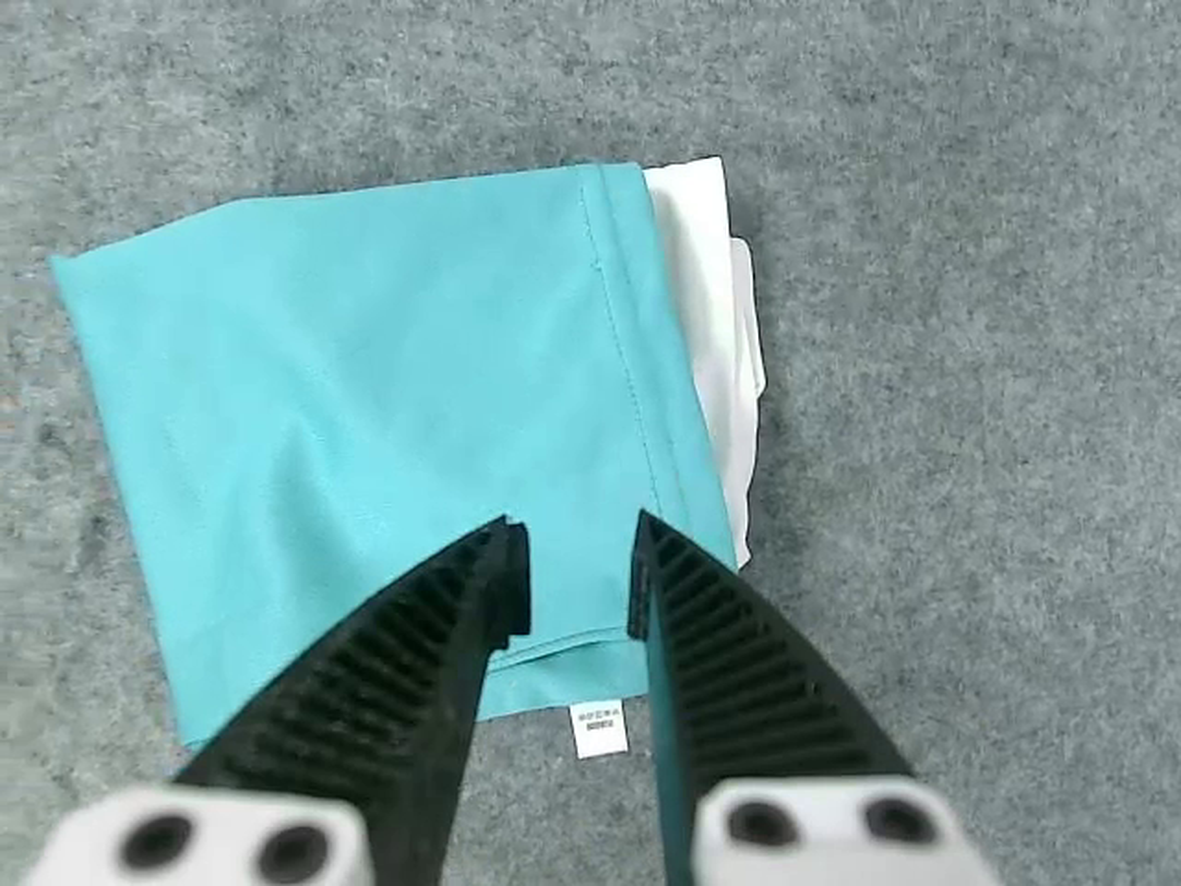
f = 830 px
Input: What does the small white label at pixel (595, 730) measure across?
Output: Looks like 0.5 inches.
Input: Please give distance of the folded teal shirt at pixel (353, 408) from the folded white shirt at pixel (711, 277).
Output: 4.3 inches or so.
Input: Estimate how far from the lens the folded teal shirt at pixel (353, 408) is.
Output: About 8.8 inches.
